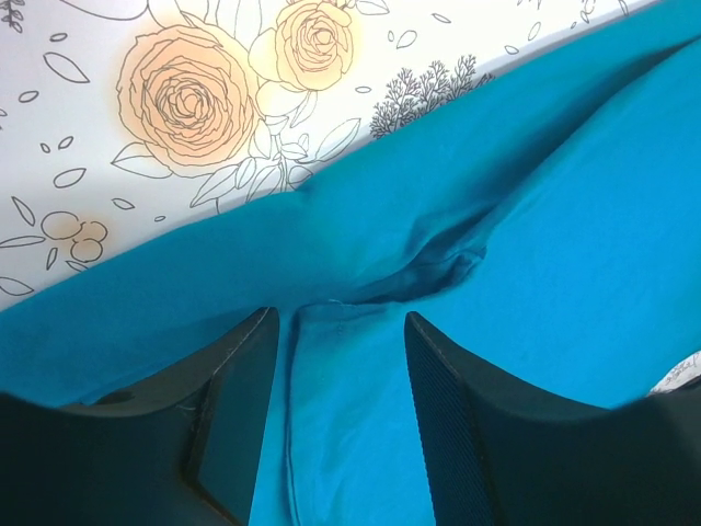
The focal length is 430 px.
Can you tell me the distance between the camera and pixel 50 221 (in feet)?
0.39

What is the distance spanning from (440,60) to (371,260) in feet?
0.25

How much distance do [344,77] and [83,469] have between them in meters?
0.13

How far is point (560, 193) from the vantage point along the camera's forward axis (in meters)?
0.21

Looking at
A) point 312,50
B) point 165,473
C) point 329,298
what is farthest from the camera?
point 329,298

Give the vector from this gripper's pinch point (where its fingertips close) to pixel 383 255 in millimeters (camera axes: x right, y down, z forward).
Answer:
(17, -22, 16)

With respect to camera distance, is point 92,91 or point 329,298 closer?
point 92,91

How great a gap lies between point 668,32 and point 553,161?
0.248ft

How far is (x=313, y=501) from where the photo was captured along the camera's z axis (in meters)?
0.23

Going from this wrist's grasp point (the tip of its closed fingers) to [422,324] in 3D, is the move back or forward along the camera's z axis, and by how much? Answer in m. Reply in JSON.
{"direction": "back", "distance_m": 0.023}

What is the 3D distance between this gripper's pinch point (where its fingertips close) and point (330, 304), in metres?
0.01

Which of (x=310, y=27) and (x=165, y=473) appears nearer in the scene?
(x=165, y=473)

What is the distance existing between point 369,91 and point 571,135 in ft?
0.33

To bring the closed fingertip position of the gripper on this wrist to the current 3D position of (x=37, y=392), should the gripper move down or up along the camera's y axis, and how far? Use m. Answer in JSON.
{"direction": "down", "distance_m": 0.021}

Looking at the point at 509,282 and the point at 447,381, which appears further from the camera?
the point at 509,282

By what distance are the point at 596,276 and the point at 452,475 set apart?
234 mm

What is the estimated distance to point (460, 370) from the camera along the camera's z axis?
0.293ft

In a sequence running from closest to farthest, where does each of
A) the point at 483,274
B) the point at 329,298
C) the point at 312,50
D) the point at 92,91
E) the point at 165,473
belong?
the point at 165,473
the point at 92,91
the point at 312,50
the point at 329,298
the point at 483,274

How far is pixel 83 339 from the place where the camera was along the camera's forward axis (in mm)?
129

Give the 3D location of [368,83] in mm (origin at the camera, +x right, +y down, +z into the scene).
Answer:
(9, -61, 143)

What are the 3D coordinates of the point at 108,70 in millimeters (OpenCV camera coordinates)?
(-60, -51, 109)

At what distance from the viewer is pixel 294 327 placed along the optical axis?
163mm

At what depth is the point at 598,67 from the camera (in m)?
0.17

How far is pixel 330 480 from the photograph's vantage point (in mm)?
224

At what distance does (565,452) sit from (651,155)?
0.26 meters

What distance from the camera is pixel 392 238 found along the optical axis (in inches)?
6.41

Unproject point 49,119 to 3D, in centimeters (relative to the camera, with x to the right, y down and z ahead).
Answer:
(-7.5, -3.8, 10.8)
